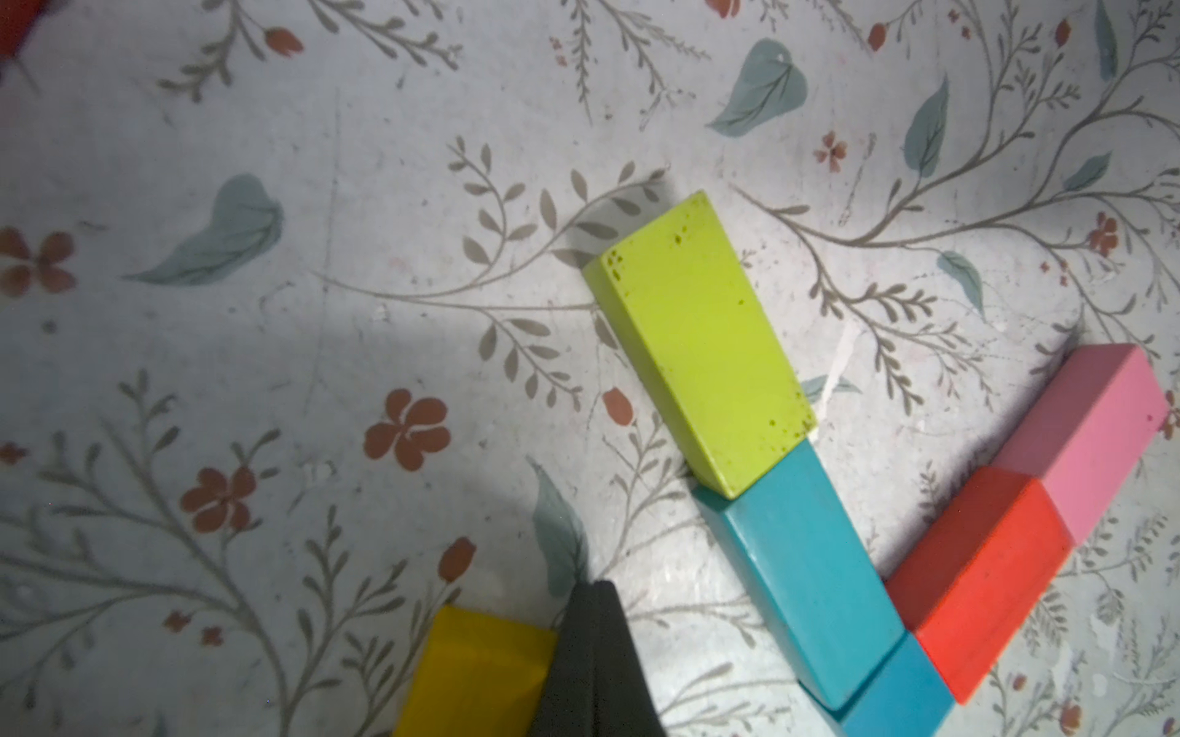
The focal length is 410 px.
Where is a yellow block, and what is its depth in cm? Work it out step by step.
Position in the image: (670, 285)
Endpoints: (641, 229), (773, 465)
Span in the image = √((773 − 641)² + (465 − 229)²) = 270 px
Real span ≈ 5.9 cm
Distance = focal length × real span ÷ span in the image = 410 × 5.9 ÷ 270 = 9.0 cm
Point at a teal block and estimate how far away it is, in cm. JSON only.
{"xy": [784, 533], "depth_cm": 9.8}
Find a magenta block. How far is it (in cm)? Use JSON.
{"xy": [1075, 441], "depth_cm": 12.7}
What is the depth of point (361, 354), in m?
0.09
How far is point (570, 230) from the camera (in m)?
0.10
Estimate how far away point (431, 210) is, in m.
0.09
